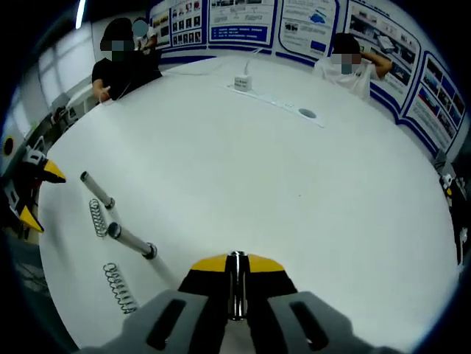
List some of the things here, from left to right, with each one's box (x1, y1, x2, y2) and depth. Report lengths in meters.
1. metal rod: [107, 222, 157, 259]; 0.075 m
2. white power strip: [225, 85, 325, 128]; 0.291 m
3. white power adapter: [234, 74, 252, 92]; 0.315 m

